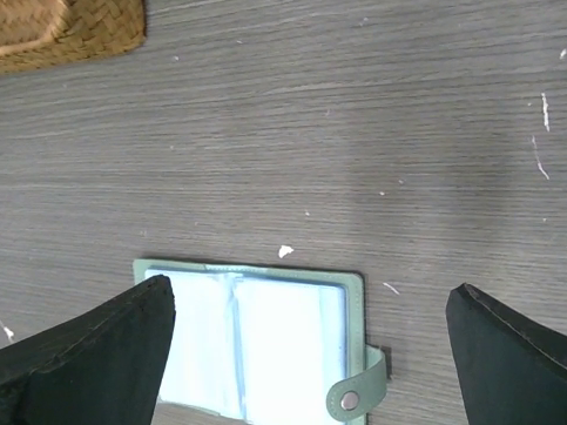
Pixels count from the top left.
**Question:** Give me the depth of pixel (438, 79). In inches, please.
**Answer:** 9.5 inches

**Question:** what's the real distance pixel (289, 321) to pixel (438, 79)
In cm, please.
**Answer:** 15.5 centimeters

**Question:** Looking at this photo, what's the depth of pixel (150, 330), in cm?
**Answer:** 13.0 centimeters

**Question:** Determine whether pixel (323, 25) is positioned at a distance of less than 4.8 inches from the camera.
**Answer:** No

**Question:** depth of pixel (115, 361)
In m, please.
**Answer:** 0.109 meters

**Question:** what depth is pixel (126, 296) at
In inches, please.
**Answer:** 5.0 inches

